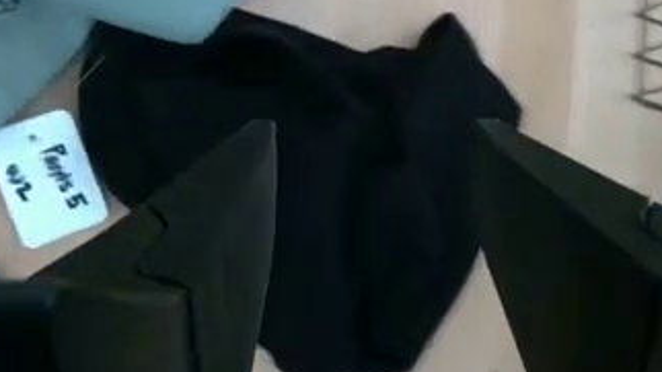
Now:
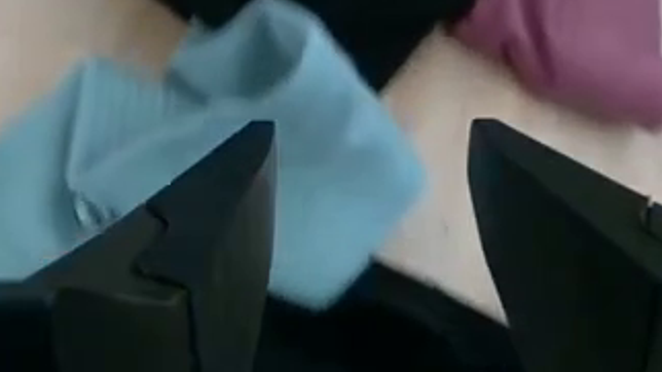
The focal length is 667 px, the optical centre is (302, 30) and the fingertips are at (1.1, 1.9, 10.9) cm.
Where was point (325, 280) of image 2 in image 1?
[195, 26]
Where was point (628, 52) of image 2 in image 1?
out of view
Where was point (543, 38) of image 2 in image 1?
out of view
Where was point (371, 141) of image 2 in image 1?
out of view
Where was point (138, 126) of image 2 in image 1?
out of view
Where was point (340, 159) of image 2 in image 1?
out of view
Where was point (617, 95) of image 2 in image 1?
out of view
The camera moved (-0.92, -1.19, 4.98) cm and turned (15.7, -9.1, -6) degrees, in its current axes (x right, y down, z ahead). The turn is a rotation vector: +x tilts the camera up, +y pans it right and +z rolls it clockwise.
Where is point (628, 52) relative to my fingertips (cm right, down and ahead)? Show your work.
Match in image 1: out of view, so can't triangulate
Depth by eye ≈ 29.3 cm
Right of the camera = (x - centre x) · depth / focal length = (628 - 302) · 29.3 / 667 = 14.3 cm
Down from the camera = (y - centre y) · depth / focal length = (52 - 30) · 29.3 / 667 = 1.0 cm
From the fingertips = (right, down, depth) - fingertips = (14.3, 1.0, 29.3) - (1.1, 1.9, 10.9) = (13.2, -0.9, 18.4) cm
Between the fingers? no
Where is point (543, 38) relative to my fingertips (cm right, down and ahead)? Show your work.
Match in image 1: out of view, so can't triangulate
Depth by eye ≈ 28.1 cm
Right of the camera = (x - centre x) · depth / focal length = (543 - 302) · 28.1 / 667 = 10.2 cm
Down from the camera = (y - centre y) · depth / focal length = (38 - 30) · 28.1 / 667 = 0.3 cm
From the fingertips = (right, down, depth) - fingertips = (10.2, 0.3, 28.1) - (1.1, 1.9, 10.9) = (9.1, -1.6, 17.2) cm
Between the fingers? no
